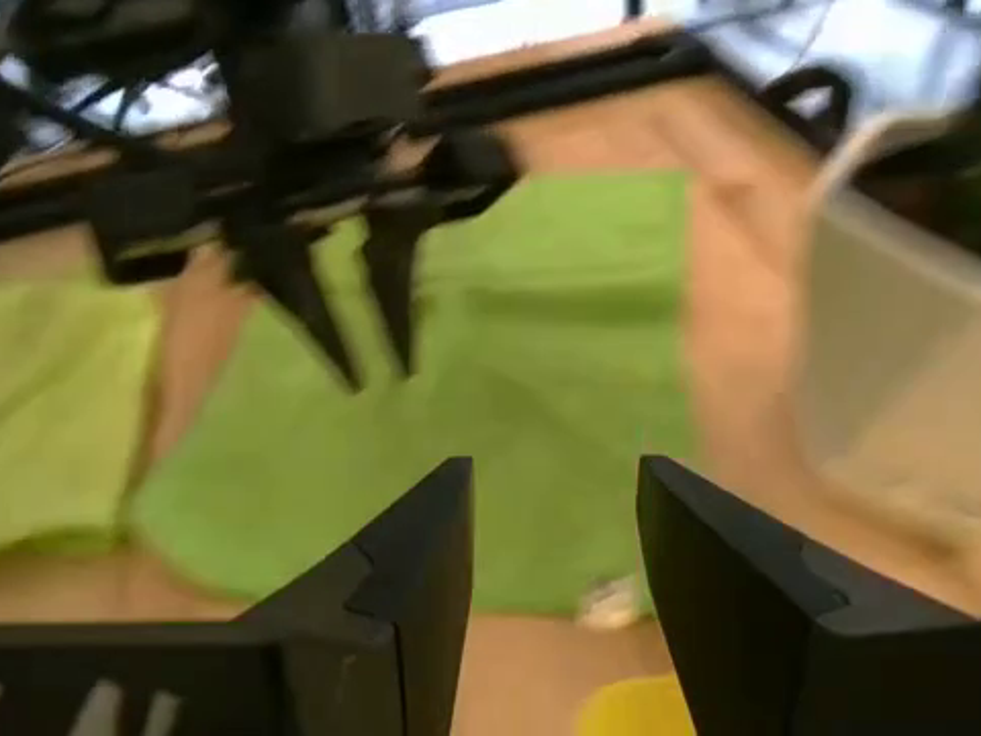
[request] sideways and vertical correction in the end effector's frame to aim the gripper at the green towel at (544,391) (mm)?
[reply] right: 17, down: 75
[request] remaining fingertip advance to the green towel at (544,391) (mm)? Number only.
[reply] 222
